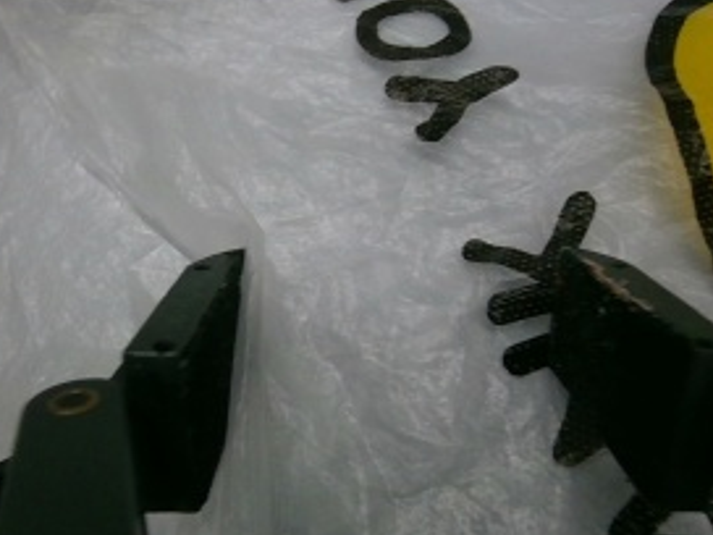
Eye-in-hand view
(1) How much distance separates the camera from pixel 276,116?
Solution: Around 13.4 cm
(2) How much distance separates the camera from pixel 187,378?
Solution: Around 7.0 cm
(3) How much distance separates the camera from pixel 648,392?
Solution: Around 7.4 cm
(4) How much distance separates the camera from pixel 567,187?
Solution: Around 10.6 cm
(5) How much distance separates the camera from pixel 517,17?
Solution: Around 14.7 cm
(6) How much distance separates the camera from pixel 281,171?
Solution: Around 11.7 cm
